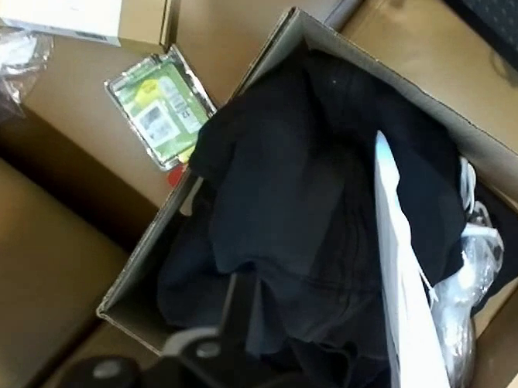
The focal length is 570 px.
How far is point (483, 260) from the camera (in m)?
0.64
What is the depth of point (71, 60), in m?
0.68
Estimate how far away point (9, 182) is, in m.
0.61
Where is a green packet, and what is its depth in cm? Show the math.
Location: (161, 108)
Opposite edges: (134, 130), (194, 90)
Span in pixels = sqrt((194 - 134)^2 + (130 - 90)^2) = 72 px
Physical span: about 8.6 cm
Depth = focal length * physical span / span in pixels = 570 * 8.6 / 72 = 68.1 cm
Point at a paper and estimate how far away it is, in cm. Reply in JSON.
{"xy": [413, 332], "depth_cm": 36.8}
